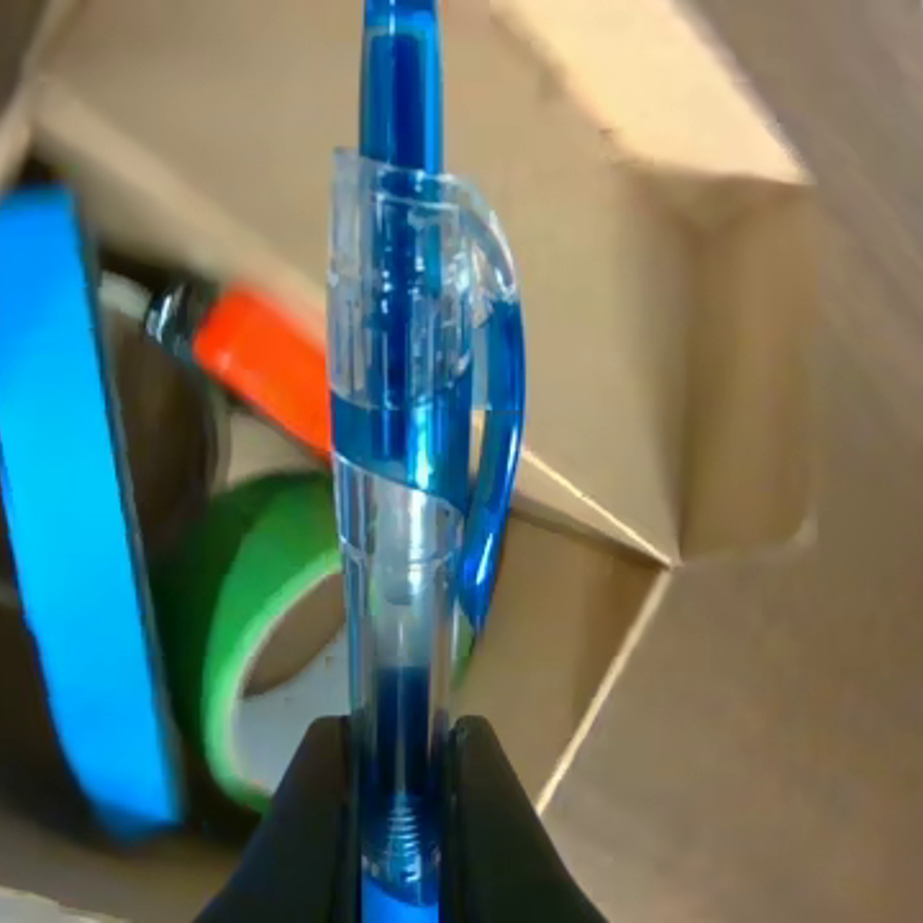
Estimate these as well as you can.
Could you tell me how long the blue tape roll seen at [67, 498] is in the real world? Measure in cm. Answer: 14.7 centimetres, roughly.
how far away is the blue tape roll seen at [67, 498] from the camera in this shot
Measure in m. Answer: Looks like 0.172 metres.
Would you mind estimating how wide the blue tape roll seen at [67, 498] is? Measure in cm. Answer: I'd estimate 2.5 centimetres.
